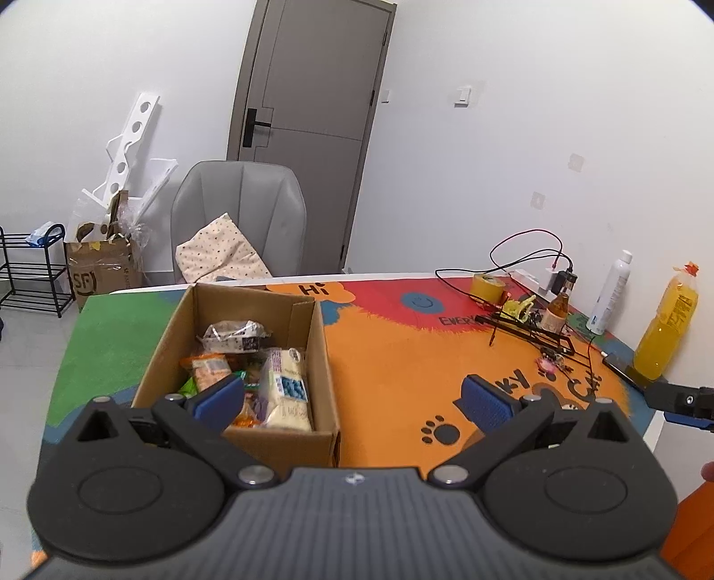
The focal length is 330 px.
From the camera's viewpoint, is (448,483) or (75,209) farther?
(75,209)

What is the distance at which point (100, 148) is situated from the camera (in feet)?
4.367

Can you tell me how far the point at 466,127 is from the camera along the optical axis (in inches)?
49.59

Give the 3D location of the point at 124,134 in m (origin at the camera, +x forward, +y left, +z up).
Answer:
(1.324, 1.244, 0.888)

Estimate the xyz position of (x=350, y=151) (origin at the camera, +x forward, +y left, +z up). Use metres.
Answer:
(2.031, 0.027, 0.963)

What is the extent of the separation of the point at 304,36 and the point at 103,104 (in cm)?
124.0

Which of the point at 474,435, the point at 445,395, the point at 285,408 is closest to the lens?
the point at 285,408

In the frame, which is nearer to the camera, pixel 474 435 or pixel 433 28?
pixel 474 435

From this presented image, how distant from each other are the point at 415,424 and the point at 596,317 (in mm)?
675

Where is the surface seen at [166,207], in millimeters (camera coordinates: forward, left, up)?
(1689, 1104, 539)

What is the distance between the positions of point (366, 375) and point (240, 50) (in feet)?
6.331

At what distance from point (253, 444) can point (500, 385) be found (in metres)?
0.395

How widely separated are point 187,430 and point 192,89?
2.017 meters

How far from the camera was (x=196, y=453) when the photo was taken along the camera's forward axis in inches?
2.55

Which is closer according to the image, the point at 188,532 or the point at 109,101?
the point at 188,532

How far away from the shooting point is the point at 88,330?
0.385m

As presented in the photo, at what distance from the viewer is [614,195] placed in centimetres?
73.2

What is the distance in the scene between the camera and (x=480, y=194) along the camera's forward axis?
4.079ft

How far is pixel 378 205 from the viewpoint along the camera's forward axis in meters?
1.961

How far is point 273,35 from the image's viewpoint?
1.450 metres

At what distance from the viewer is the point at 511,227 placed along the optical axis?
3.656ft

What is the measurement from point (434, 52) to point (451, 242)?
1.048 meters

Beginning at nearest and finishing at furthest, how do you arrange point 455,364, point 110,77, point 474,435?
1. point 474,435
2. point 455,364
3. point 110,77
